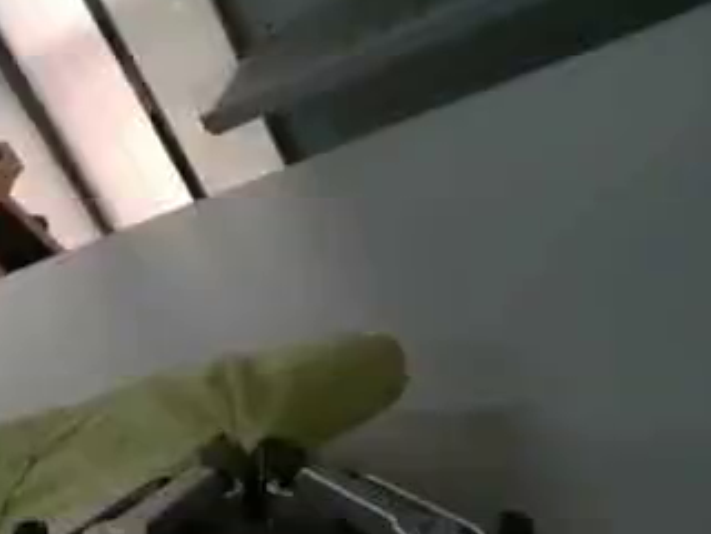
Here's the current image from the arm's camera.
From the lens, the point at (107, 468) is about 0.283 m away.
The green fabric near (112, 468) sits 0.282 m from the camera.
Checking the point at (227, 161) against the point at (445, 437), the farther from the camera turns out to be the point at (227, 161).
